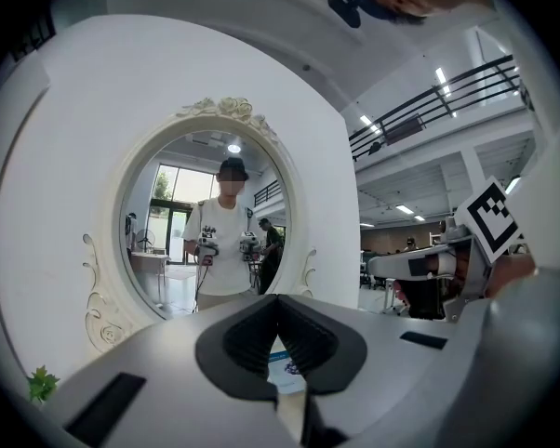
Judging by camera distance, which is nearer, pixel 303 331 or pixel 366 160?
pixel 303 331

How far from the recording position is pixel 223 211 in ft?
1.135

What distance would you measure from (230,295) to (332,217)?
460mm

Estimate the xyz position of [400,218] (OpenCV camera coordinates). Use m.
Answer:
(4.459, -0.195, 4.265)

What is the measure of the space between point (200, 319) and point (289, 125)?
60.8 cm

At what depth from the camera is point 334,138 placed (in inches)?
25.96

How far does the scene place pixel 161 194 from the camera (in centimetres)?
26.9

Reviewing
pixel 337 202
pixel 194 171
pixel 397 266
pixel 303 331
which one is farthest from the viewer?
pixel 337 202

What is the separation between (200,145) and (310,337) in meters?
0.443

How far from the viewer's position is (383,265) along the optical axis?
0.143 metres

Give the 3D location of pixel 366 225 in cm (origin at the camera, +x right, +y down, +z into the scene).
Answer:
(318.1, 4.9, 465.6)

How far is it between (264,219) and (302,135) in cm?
39.4

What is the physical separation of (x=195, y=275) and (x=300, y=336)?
1.039 ft

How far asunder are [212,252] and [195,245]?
4.4 cm

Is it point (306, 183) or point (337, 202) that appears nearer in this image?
point (306, 183)

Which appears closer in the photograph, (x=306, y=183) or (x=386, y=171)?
(x=306, y=183)

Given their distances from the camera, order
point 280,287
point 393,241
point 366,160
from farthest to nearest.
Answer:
point 393,241, point 366,160, point 280,287

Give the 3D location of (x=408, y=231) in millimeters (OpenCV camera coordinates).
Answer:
(4752, 287, 4107)

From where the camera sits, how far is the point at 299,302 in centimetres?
9.0

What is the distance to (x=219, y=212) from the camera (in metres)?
0.340

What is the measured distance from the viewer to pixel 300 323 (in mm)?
76

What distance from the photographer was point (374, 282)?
3986mm

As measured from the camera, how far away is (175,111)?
0.257m
